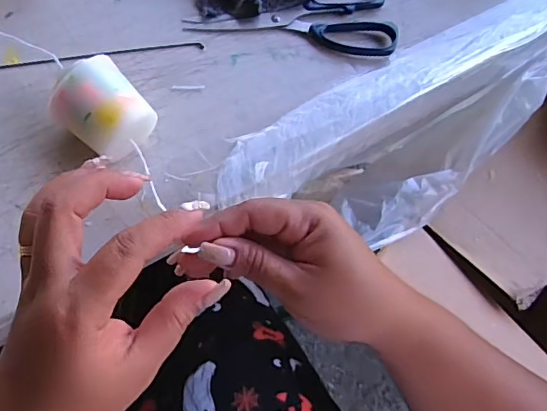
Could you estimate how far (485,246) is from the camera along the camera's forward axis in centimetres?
49.7

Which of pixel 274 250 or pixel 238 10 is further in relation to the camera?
pixel 238 10

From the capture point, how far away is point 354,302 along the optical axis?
27.3cm

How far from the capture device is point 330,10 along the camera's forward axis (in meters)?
0.439

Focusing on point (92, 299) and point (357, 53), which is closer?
point (92, 299)

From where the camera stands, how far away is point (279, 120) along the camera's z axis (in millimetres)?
390

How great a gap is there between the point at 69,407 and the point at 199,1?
0.340 metres

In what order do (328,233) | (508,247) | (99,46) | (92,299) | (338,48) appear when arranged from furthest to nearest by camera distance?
(508,247)
(338,48)
(99,46)
(328,233)
(92,299)

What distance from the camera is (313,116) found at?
0.397m

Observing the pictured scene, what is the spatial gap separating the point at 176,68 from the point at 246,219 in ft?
0.595

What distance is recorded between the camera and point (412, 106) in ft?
1.425

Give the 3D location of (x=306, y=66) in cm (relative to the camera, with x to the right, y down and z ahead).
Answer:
(2.8, -11.9, 41.7)

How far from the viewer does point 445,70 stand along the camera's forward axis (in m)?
0.440

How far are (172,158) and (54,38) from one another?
14.9cm

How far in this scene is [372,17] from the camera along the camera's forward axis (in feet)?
1.460

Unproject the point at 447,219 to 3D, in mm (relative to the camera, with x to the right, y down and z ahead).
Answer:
(166, 12, 502)

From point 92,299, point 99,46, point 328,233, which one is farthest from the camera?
point 99,46

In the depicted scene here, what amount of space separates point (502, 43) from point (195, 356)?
40.1 cm

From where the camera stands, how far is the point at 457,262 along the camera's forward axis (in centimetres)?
48.5

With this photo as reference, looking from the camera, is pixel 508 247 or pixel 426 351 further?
pixel 508 247

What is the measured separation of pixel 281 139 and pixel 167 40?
133 mm

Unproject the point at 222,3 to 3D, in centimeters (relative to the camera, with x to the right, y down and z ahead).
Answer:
(-4.5, -18.0, 42.0)

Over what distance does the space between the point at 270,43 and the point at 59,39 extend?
18.0 cm
